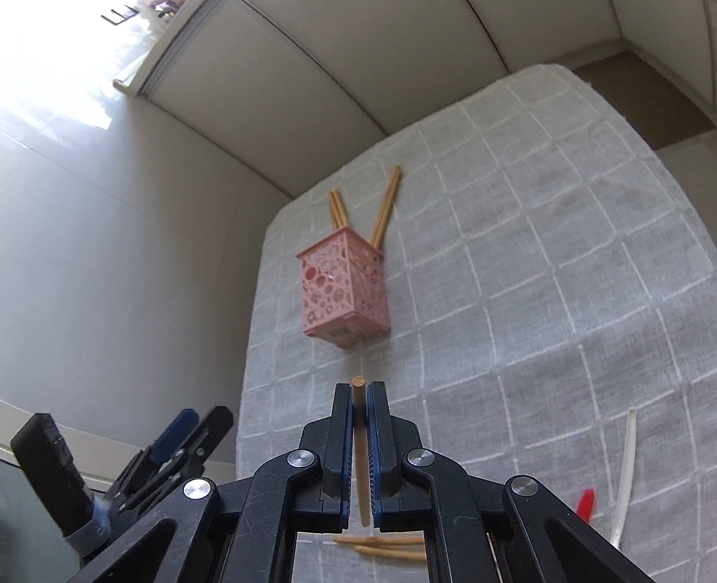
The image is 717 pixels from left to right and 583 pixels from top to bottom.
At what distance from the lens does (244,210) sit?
859mm

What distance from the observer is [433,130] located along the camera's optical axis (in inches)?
15.93

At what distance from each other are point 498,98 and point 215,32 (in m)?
0.651

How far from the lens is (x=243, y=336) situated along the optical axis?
0.734 meters

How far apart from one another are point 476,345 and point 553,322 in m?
0.069

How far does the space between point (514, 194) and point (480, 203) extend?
0.124 feet

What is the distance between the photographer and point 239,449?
0.406 m

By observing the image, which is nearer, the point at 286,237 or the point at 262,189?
the point at 286,237

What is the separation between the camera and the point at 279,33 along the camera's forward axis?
58.2 centimetres

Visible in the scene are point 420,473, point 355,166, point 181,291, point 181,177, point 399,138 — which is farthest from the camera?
point 181,177

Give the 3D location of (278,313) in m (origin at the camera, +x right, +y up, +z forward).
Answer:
(-0.115, -0.030, 0.472)

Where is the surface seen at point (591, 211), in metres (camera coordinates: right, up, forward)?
(0.208, 0.074, 0.242)

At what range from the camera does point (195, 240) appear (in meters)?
0.705

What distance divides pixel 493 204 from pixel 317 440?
1.008 ft

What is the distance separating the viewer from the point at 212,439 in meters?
0.180

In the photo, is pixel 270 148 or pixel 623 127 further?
pixel 270 148

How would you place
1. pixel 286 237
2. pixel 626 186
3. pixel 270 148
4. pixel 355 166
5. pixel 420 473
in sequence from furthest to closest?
pixel 270 148 > pixel 286 237 > pixel 355 166 > pixel 626 186 > pixel 420 473

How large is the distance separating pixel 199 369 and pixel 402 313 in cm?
48.0

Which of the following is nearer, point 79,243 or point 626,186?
point 626,186

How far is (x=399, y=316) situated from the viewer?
34.0cm

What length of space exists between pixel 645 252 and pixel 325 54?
751mm

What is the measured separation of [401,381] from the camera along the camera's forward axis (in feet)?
0.996

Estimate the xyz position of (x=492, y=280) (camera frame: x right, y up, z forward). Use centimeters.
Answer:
(12.1, 1.1, 28.6)
